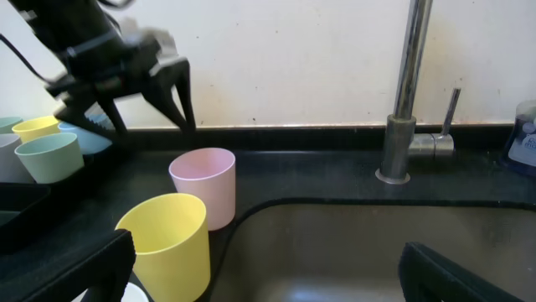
Should the end effector go left or right so it's aligned with the pink cup?
left
Check the distance from my fingertips to the faucet. (Unit: centimetres)
roughly 32.2 centimeters
Would a 30 centimeters advance of the TCP along its approach vector fall short of the pink cup? (Y/N)
N
